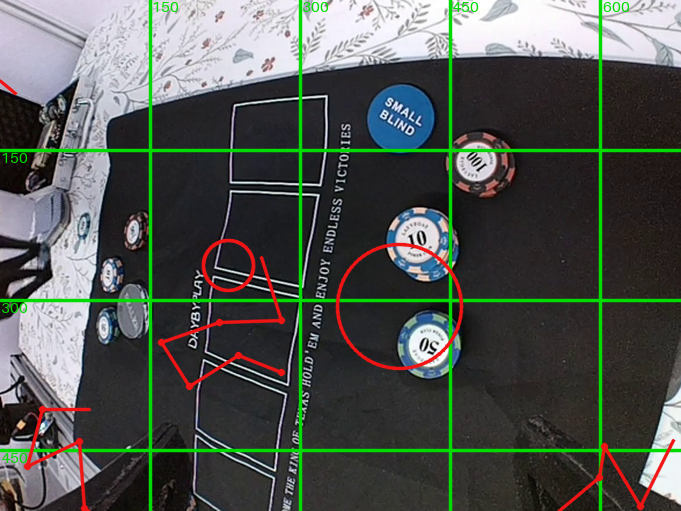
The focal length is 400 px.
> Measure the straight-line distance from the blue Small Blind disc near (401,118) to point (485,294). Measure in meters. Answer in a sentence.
It comes to 0.130 m.
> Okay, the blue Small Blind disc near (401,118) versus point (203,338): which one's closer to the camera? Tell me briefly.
Closer: the blue Small Blind disc near (401,118)
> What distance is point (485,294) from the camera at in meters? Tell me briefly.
About 0.228 m.
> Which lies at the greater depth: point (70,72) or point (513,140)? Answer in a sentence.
It would be point (70,72).
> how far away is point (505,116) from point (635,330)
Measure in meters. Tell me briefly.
Roughly 0.155 m in a straight line.
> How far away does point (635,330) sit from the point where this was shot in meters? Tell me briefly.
Maybe 0.180 m.
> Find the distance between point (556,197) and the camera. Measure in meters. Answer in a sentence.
It's 0.211 m away.
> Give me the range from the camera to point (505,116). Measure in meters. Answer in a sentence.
I'd say 0.229 m.
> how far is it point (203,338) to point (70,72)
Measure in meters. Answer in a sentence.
It's about 0.771 m.
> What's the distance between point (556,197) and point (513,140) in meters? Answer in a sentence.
I'd say 0.045 m.
